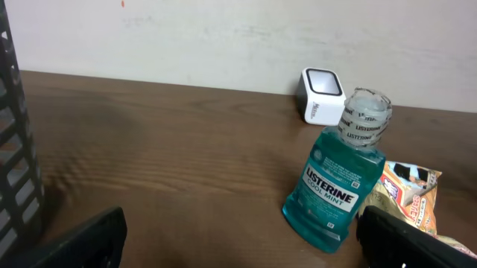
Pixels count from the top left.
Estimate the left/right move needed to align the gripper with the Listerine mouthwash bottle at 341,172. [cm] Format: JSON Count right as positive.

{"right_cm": 9.3}

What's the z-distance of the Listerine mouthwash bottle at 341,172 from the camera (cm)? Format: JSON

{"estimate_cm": 22.1}

